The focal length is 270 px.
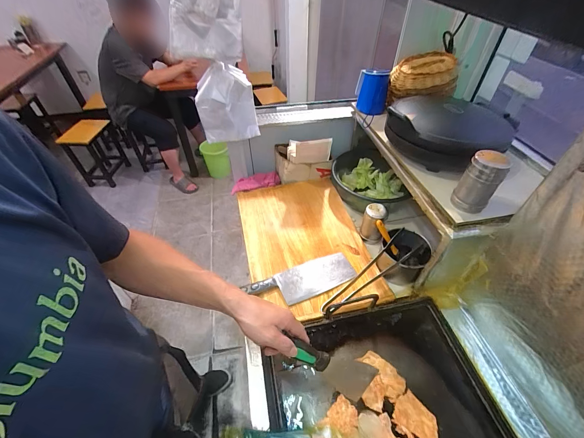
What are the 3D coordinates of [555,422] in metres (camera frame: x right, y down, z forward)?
(0.456, 0.353, 0.472)

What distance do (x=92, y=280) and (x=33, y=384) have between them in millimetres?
93

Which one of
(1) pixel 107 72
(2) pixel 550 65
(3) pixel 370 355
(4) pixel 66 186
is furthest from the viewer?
(1) pixel 107 72

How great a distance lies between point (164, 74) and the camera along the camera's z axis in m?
1.626

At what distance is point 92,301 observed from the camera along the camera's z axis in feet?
0.896

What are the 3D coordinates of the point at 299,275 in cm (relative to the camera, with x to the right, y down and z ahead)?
(1.8, 13.5, 65.5)

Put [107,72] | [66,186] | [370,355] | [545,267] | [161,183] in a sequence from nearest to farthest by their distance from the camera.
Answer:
[66,186] < [545,267] < [370,355] < [107,72] < [161,183]

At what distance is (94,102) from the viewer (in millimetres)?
2034

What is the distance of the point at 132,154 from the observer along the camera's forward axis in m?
2.134

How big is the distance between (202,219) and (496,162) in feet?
5.019

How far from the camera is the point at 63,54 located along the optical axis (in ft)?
6.548

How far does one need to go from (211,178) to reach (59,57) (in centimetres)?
144.3

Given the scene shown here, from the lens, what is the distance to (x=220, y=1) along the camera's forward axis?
0.547 meters

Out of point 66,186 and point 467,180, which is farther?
point 467,180

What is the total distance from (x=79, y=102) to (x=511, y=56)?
262.3 cm

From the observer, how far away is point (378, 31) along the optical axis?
115.2 cm

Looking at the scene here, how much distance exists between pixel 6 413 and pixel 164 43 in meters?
1.871

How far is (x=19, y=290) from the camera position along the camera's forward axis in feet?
0.665

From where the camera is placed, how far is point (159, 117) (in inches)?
65.52

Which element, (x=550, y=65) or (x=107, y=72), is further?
(x=107, y=72)

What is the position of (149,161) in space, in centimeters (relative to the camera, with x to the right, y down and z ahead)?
(-108.5, -44.2, 208.6)

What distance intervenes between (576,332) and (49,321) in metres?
0.678
